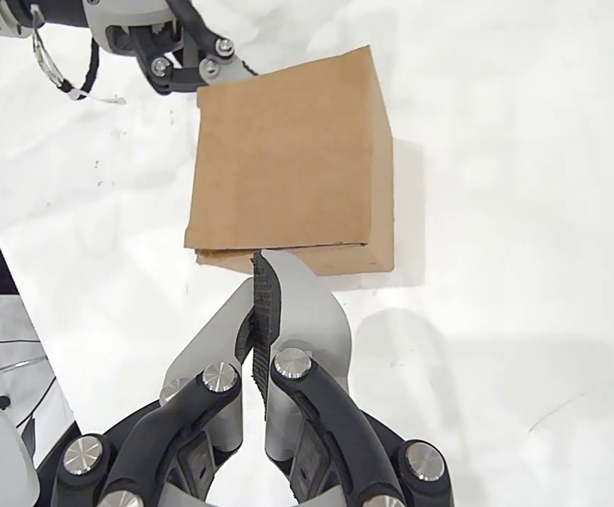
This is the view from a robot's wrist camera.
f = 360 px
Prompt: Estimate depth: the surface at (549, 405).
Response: About 0.173 meters.

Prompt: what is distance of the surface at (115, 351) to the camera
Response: About 0.271 meters.

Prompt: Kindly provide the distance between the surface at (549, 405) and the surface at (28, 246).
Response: About 0.438 meters.

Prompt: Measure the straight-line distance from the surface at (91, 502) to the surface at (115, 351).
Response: About 0.246 meters.

